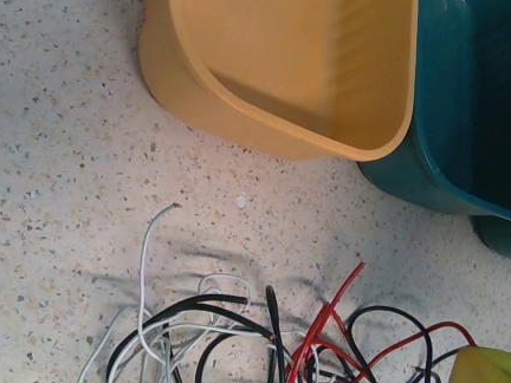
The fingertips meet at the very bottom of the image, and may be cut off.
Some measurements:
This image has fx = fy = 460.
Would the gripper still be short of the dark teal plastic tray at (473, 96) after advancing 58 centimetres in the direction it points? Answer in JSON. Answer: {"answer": false}
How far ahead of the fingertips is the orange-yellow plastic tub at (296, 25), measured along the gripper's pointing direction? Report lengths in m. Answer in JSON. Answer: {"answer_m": 0.272}
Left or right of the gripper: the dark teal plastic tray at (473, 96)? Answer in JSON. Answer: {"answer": "right"}
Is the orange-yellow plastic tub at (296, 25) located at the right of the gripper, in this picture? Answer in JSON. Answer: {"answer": true}
